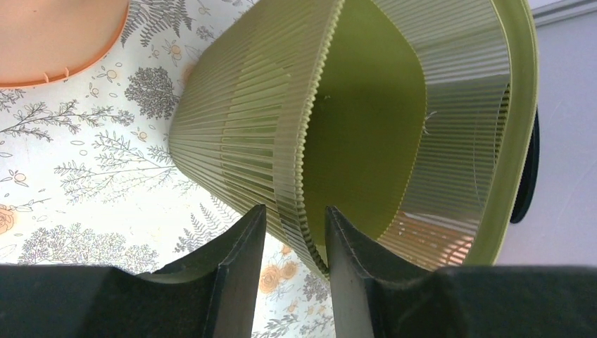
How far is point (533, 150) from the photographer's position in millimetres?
498

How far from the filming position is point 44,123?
29.4cm

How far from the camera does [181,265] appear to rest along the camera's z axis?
76mm

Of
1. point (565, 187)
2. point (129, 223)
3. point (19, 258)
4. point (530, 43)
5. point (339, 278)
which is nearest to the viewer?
point (339, 278)

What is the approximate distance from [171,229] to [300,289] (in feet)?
0.840

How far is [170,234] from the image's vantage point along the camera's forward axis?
0.378m

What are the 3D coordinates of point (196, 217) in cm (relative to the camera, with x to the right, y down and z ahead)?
(-13.7, 6.0, 39.9)

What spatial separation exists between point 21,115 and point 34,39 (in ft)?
0.235

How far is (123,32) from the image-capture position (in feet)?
1.094

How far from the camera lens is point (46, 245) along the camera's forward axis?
30.0 cm

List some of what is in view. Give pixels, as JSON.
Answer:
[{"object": "basket", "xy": [239, 105]}]

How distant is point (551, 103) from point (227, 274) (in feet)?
2.349

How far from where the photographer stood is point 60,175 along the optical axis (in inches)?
11.99

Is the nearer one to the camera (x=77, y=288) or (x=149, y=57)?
(x=77, y=288)

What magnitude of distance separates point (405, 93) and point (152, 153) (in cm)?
29.9

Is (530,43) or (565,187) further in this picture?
(565,187)

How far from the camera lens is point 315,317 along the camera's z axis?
55.2 cm

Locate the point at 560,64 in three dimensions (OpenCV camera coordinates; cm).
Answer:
(48.4, -20.1, 55.7)
